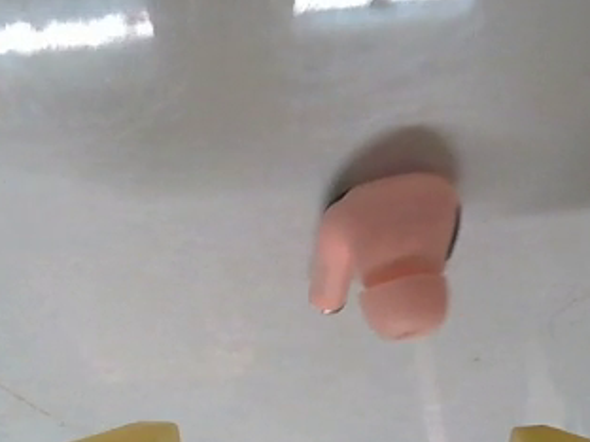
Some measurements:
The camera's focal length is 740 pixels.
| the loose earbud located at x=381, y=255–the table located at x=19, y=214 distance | 5.7 centimetres. |
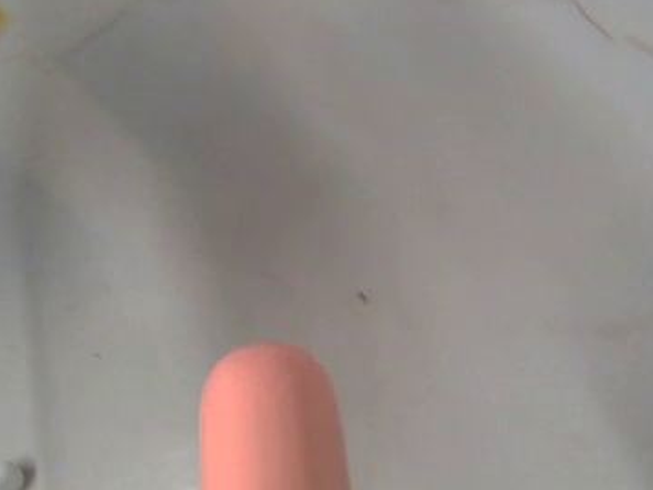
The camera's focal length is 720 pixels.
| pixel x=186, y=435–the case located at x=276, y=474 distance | 19.7 centimetres. |
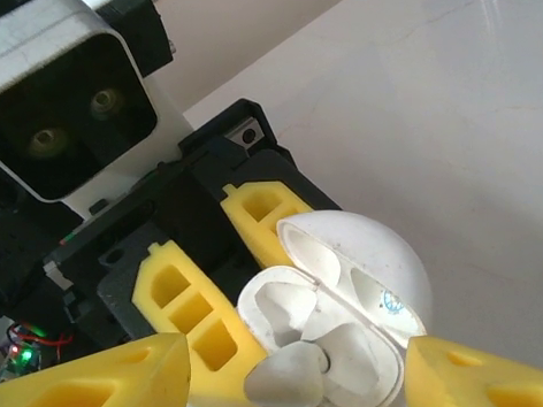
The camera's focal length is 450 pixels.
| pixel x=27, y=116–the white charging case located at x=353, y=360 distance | 9.6 centimetres. |
